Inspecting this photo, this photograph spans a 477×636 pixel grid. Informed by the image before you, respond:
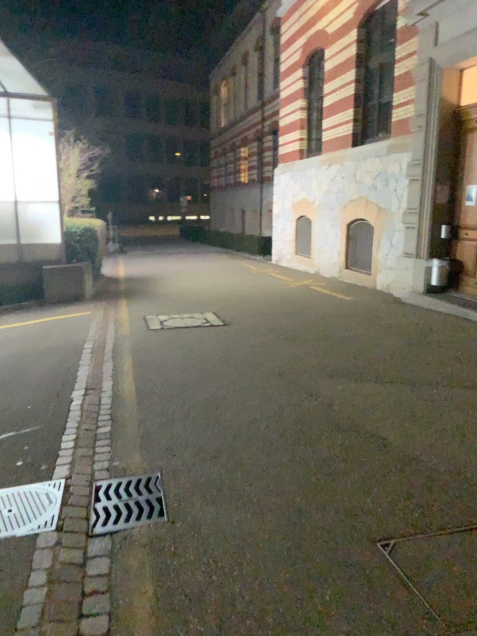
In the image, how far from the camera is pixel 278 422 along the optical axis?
3.83 metres

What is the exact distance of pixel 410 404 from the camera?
407 centimetres

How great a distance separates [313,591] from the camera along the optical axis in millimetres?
2115

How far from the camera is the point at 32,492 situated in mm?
2906

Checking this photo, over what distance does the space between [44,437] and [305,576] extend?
2.17m

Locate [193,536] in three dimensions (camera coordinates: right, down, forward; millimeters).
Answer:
(-206, 1062, 2496)

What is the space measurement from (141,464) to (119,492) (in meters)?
0.34

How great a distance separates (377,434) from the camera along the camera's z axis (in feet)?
11.7

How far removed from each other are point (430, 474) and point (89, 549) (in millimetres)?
1869

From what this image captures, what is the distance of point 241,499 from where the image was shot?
2809 mm

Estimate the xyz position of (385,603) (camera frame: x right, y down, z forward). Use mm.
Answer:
(569, 1128, 2043)

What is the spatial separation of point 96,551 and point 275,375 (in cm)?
278

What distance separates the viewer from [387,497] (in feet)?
9.16

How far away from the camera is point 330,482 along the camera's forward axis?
296 centimetres

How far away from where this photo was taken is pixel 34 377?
4.88 meters

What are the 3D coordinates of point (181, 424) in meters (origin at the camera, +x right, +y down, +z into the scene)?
(-0.41, 0.82, 3.84)
